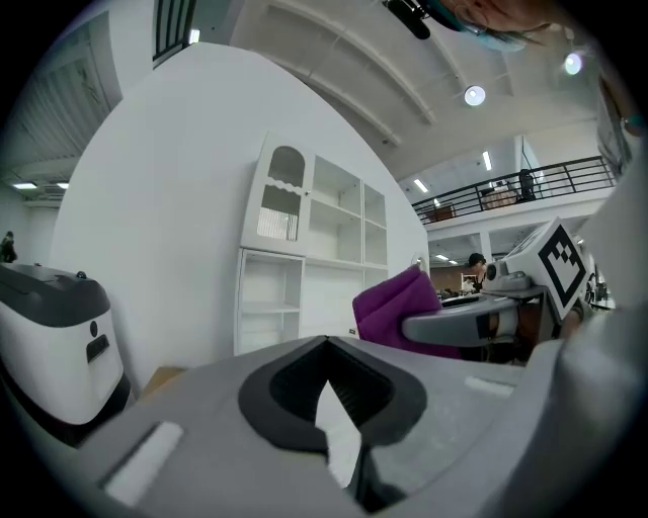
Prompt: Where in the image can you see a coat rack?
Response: Can't see any coat rack

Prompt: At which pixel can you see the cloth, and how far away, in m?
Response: <395, 309>, 0.13 m

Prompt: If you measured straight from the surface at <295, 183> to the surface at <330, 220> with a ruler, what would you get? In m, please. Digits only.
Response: 0.40

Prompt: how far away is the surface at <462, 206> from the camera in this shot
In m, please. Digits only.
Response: 3.22

